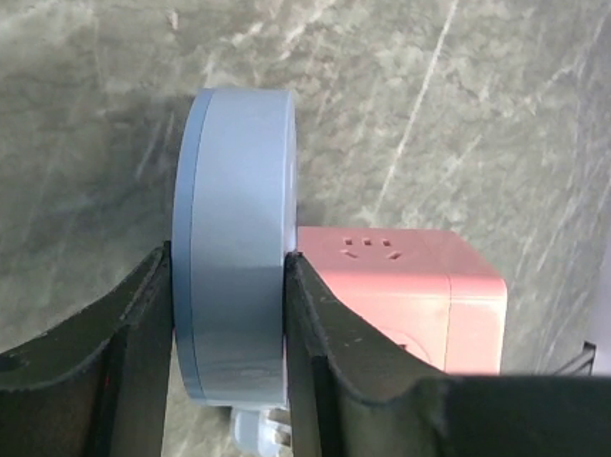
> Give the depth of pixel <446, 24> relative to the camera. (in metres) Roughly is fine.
0.34 m.
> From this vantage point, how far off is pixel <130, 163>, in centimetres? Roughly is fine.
21 cm.
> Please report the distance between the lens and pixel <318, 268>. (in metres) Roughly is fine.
0.16 m.
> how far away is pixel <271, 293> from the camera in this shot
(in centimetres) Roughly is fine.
14 cm.
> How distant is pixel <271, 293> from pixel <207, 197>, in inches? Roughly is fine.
1 in.
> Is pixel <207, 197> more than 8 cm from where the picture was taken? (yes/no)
Yes.
